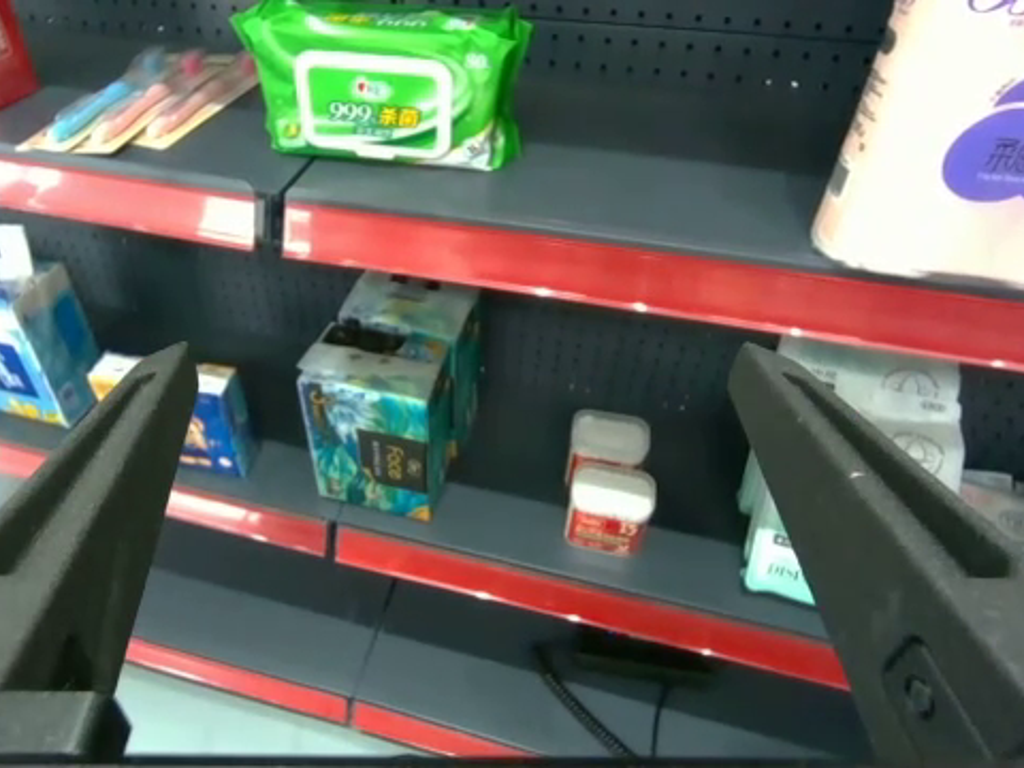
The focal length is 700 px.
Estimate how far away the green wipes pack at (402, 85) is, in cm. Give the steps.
Actual span ≈ 18.4 cm
Edges: (261, 80), (510, 90)
Span in the image = √((510 - 261)² + (90 - 80)²) = 249 px
Distance = focal length × actual span / span in the image = 700 × 18.4 / 249 = 51.7 cm
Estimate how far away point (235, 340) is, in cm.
97.6
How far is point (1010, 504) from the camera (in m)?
0.758
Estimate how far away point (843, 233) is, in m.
0.435
